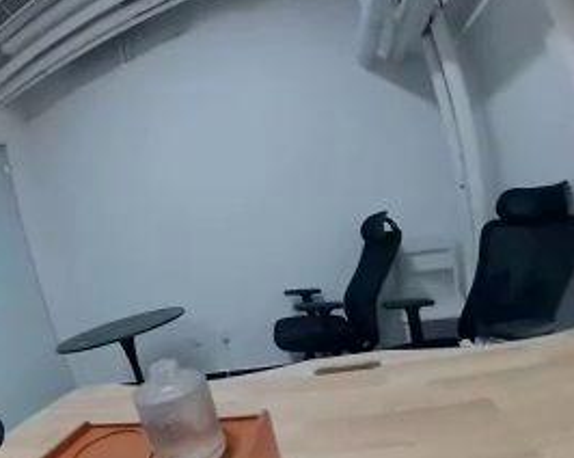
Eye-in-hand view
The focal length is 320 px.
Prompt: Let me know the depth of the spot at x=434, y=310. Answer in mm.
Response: around 1769 millimetres

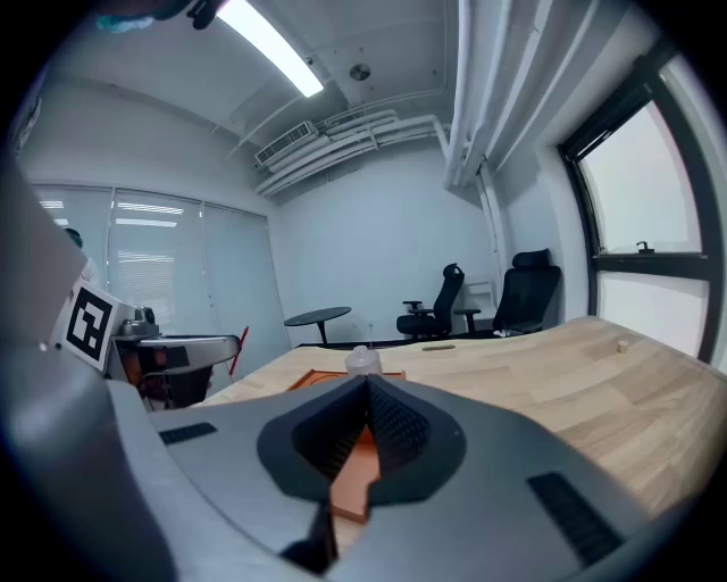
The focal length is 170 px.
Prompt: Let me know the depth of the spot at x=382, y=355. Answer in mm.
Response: around 619 millimetres

